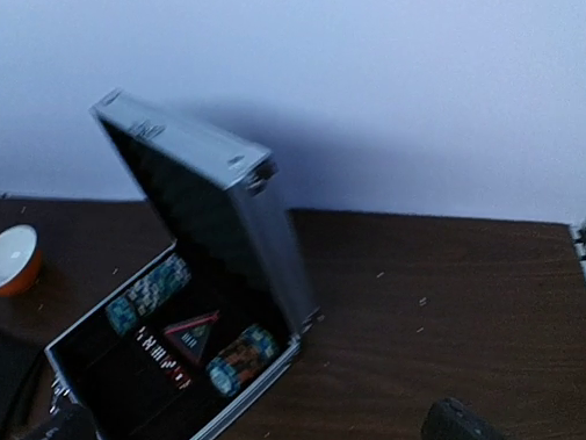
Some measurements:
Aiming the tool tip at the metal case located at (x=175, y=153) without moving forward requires 5.1cm to the left and 2.9cm up.
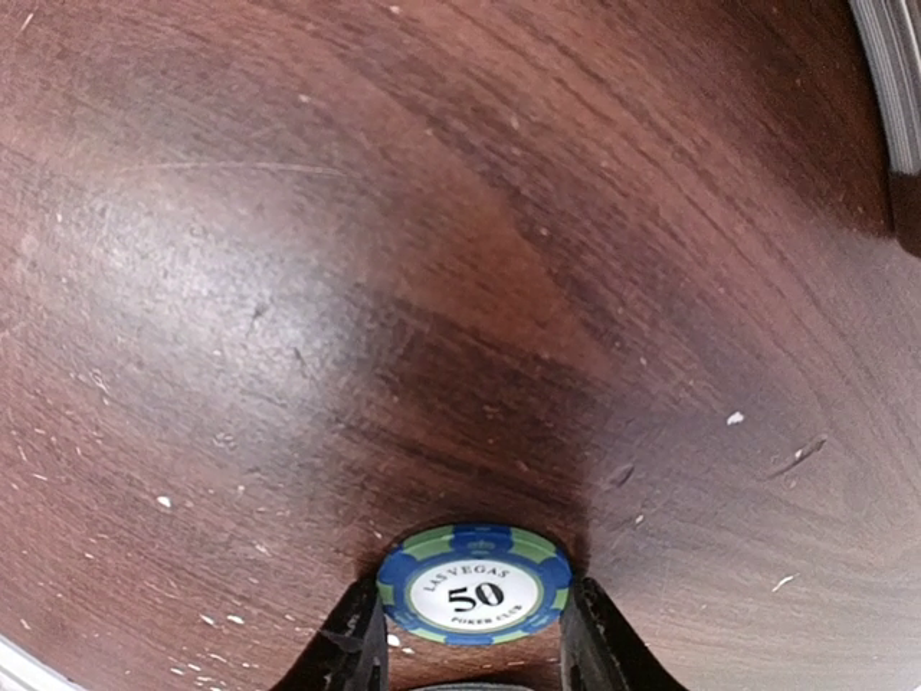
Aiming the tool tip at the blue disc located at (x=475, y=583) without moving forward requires 0.0cm to the right and 1.2cm up.
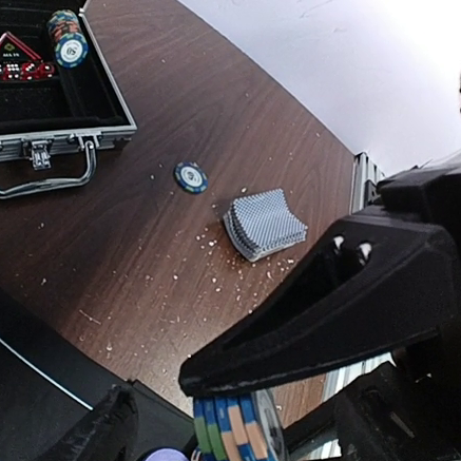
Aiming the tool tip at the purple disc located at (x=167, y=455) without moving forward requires 5.1cm to the left and 15.3cm down.
